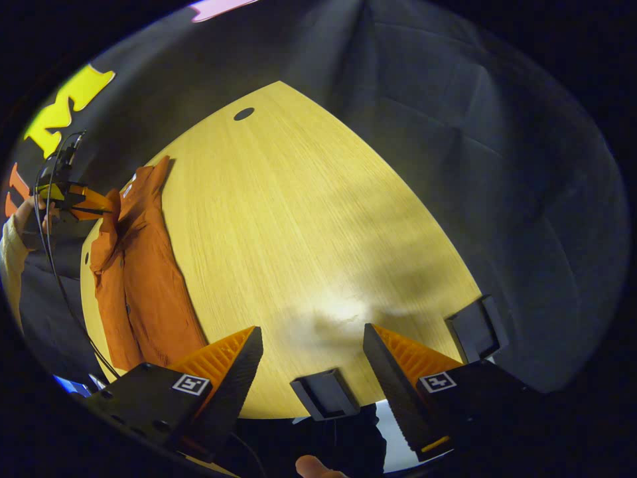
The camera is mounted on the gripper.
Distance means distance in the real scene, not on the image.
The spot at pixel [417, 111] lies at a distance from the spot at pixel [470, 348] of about 654 mm.
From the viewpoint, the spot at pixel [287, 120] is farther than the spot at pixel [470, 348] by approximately 210 mm.
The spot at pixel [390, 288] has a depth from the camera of 206 mm.
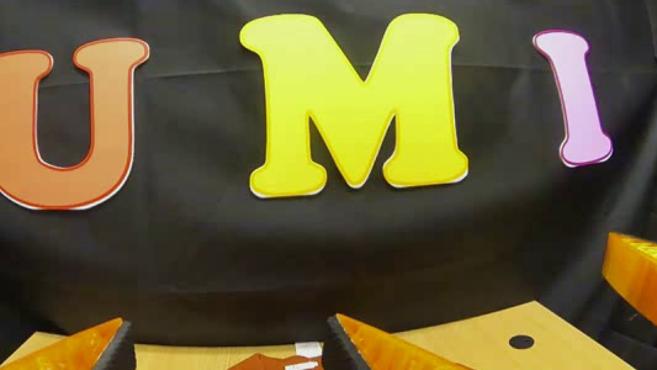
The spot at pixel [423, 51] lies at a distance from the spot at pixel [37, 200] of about 652 mm.
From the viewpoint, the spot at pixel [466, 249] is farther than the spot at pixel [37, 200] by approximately 150 mm.
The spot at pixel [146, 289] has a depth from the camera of 556 mm.
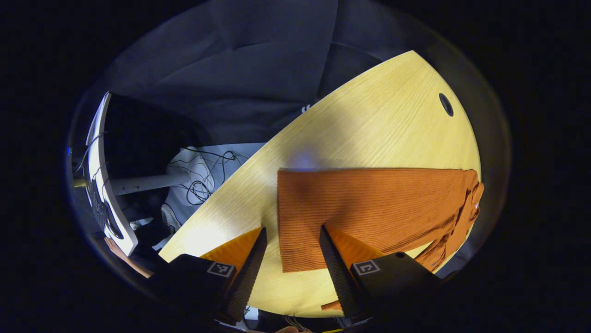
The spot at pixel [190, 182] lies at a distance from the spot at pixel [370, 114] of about 1043 mm.
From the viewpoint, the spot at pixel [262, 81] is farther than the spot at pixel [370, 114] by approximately 279 mm.
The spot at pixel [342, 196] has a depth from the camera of 133 mm.
